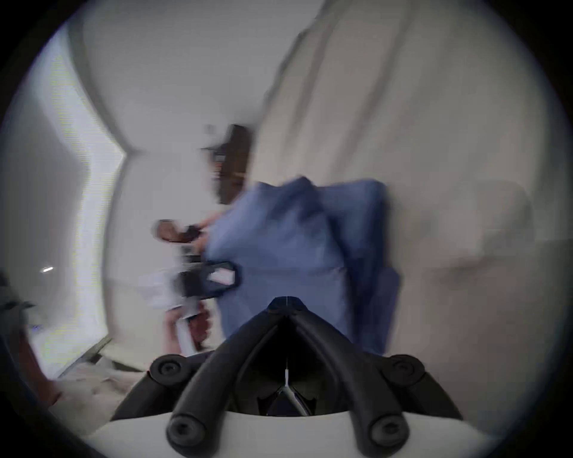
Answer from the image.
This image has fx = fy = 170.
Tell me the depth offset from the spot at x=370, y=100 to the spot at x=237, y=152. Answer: Approximately 129.2 centimetres.
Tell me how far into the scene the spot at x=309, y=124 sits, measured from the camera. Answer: Looks like 30.1 centimetres.
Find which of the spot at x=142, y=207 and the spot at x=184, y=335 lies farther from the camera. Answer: The spot at x=142, y=207, I'd say.
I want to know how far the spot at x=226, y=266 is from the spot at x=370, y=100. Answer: Around 28.5 centimetres.
